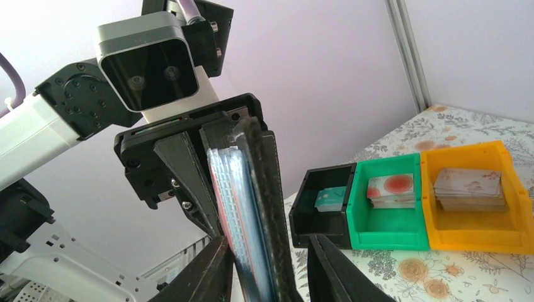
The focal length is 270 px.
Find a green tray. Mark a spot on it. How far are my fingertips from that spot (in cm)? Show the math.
Where the fingertips would meet: at (273, 249), depth ≈ 9.5 cm
Green tray: at (401, 223), depth ≈ 49.6 cm
Ahead = object depth − fingertip depth = 49.6 − 9.5 = 40.1 cm
Right of the fingertips ≈ 24.4 cm
Down from the fingertips ≈ 9.5 cm
Straight-line distance = √(ahead² + right² + down²) = √(40.1² + 24.4² + 9.5²) = 47.9 cm
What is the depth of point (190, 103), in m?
0.189
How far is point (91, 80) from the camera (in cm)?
22.3
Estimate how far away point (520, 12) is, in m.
0.449
